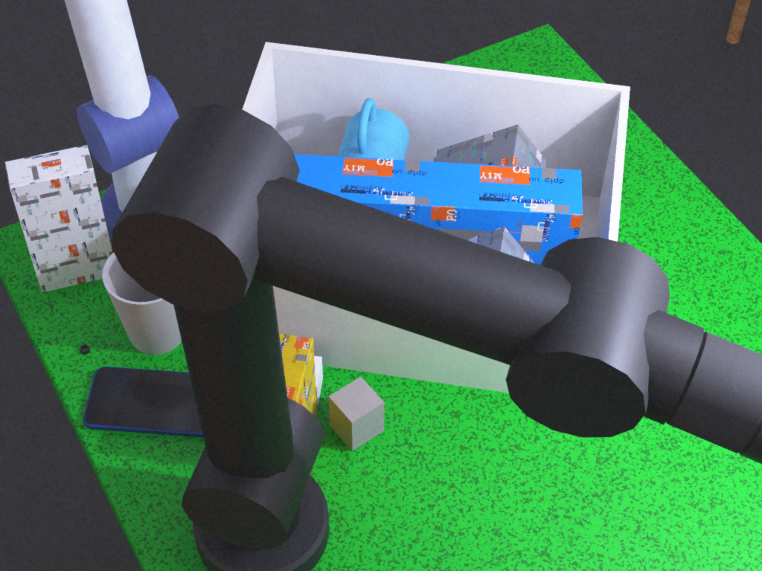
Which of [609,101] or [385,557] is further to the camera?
[609,101]

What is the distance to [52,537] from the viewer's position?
79.59 inches

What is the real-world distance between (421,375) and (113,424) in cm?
31.8

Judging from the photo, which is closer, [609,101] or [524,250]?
[524,250]

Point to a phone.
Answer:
(142,402)

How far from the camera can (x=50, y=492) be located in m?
2.071

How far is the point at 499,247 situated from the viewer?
1.276 m

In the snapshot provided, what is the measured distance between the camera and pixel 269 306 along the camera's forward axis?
977mm

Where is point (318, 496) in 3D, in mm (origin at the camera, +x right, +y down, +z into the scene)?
(-59, 200, 1251)

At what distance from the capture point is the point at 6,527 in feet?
6.664

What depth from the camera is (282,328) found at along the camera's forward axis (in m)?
1.352

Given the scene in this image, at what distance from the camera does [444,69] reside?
1430 millimetres

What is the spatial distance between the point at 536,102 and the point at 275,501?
1.855 feet

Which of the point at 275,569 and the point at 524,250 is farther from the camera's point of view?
the point at 524,250

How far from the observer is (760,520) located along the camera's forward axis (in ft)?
4.196

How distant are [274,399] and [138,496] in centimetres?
30.5

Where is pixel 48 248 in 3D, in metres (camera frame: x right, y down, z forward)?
(-0.352, -0.039, 1.399)

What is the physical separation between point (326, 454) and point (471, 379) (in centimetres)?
17.0

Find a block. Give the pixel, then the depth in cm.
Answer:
[356,413], 129.0 cm
